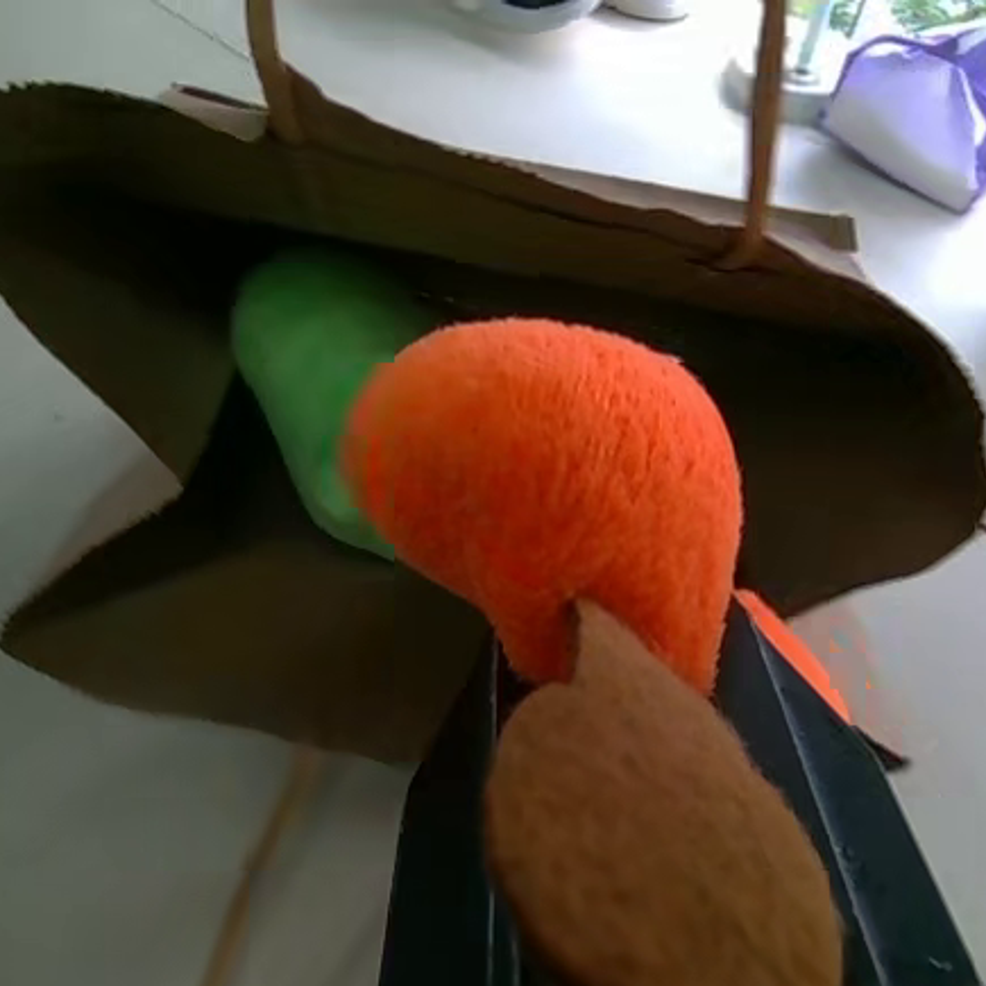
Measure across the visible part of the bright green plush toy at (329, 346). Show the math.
Physical span ~ 5.5 cm
Edges: (300, 496), (347, 256)
Span in the image = sqrt((347 - 300)**2 + (496 - 256)**2) = 245 px
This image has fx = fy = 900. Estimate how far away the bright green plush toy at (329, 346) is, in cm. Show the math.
Distance = focal length * physical span / span in the image = 900 * 5.5 / 245 = 20.2 cm
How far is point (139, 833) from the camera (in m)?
0.200
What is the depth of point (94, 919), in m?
0.187
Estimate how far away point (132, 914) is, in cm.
18.9
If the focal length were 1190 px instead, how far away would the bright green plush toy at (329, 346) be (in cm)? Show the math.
Distance = focal length * physical span / span in the image = 1190 * 5.5 / 245 = 26.7 cm
